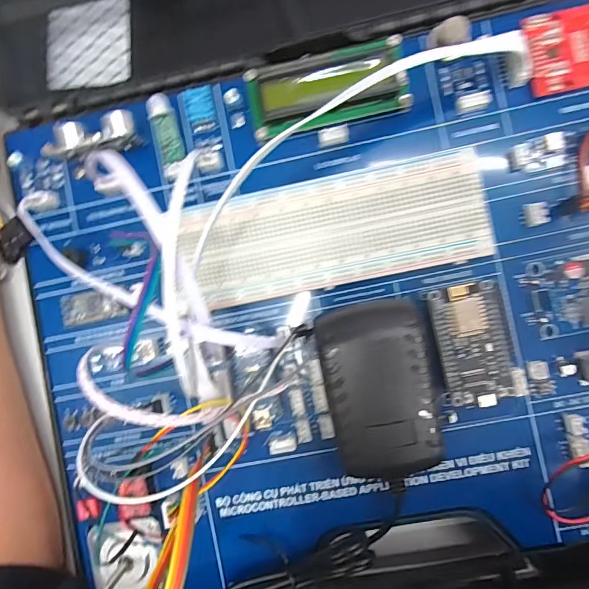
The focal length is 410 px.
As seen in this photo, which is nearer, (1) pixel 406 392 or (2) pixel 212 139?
(1) pixel 406 392

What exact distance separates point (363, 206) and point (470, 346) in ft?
0.28

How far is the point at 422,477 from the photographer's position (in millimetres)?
212

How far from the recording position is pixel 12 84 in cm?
23.8

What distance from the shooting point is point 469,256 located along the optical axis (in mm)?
203

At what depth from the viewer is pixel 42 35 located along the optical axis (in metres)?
0.26

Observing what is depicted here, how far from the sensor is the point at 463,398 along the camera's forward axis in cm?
19.7

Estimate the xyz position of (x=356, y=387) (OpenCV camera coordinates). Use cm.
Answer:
(2.7, 4.1, 18.0)

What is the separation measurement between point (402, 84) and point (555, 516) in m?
0.23

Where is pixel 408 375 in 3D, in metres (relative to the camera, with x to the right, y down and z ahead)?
(0.050, 0.035, 0.178)

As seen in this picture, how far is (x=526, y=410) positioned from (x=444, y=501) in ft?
0.20

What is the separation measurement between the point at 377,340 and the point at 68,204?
0.606 feet

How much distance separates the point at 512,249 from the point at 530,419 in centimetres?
8.7

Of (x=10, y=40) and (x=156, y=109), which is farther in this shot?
(x=10, y=40)

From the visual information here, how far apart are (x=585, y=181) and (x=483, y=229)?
0.188 feet

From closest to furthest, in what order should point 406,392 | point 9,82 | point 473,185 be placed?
point 406,392 → point 473,185 → point 9,82

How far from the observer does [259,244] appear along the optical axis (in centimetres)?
21.1

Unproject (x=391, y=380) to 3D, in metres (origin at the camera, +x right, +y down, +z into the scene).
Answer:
(0.042, 0.037, 0.179)

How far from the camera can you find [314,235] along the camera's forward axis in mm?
208

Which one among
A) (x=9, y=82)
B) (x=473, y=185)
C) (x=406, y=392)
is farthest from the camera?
(x=9, y=82)

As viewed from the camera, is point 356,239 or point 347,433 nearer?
point 347,433

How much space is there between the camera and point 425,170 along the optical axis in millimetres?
204

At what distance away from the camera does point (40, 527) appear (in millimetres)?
238
